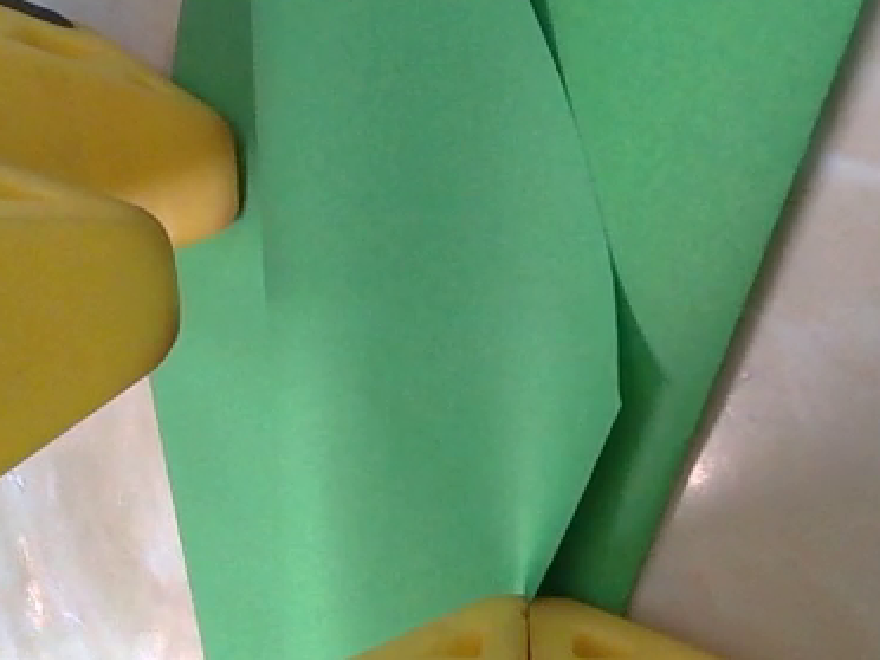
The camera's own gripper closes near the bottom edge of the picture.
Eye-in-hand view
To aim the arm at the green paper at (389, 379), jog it 0.015 m left and 0.018 m up.
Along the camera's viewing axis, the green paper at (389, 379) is 0.105 m out.
